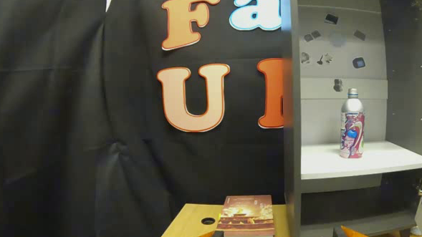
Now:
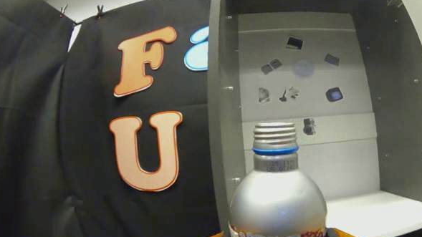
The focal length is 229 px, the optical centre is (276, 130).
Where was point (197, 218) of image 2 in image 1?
[237, 153]
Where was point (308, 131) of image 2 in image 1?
[337, 88]
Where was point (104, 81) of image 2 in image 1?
[148, 36]
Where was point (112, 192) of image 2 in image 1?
[155, 136]
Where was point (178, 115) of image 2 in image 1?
[225, 67]
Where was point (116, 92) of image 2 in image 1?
[164, 46]
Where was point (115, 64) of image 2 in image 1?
[160, 21]
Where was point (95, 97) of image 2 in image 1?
[140, 51]
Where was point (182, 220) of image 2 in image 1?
[223, 156]
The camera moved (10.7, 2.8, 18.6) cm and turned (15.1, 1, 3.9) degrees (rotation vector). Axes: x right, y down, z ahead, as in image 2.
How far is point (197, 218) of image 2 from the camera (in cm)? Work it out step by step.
Match in image 1: (237, 153)
Lens distortion: too large to triangulate
Estimated depth: about 70.8 cm
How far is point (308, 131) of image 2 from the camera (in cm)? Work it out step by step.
Match in image 1: (337, 88)
Lens distortion: too large to triangulate
Estimated depth: about 58.4 cm
